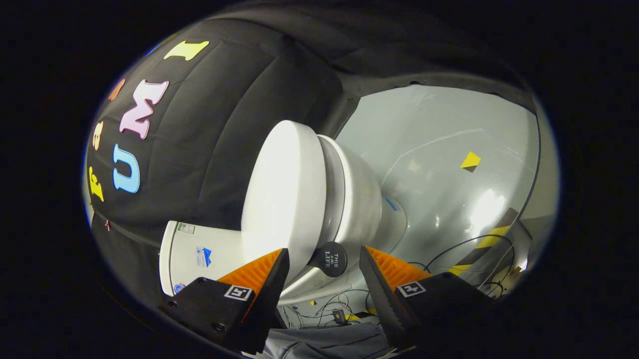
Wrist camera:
Input: Where in the image can you see a glossy pale floor? If something is missing from the image, reply 'missing'.
Output: (439, 149)
Input: Length of the straight line joining the white cistern at (199, 254) and point (199, 265)? Answer in a sentence. If something is missing from the image, reply 'missing'.
Output: It's about 4.5 cm.
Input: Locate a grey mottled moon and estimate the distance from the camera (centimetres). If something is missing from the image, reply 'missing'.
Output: missing
